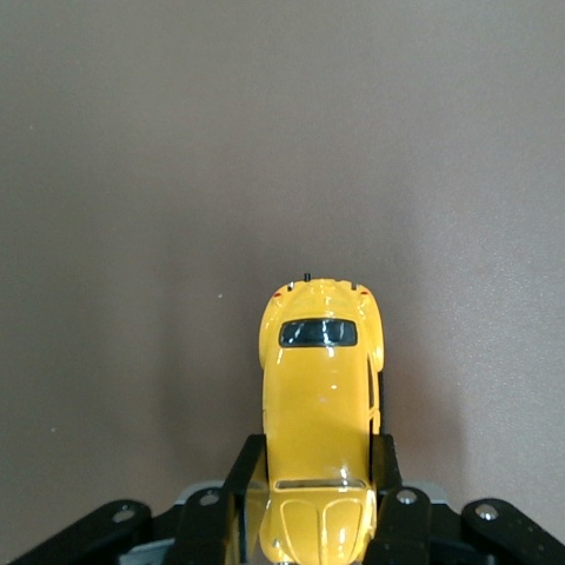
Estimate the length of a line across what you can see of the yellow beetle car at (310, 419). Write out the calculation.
True span ≈ 3.9 cm
Edge pixels: (264, 419), (380, 419)
Apparent span = 380 − 264 = 116 px
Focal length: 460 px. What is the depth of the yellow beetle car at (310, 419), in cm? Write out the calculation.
Distance = focal length × true span / apparent span = 460 × 3.9 / 116 = 15.5 cm
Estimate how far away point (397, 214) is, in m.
0.19
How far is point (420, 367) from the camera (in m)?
0.18
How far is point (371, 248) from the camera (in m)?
0.19
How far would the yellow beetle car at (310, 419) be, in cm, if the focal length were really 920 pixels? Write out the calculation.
Distance = focal length × true span / apparent span = 920 × 3.9 / 116 = 30.9 cm
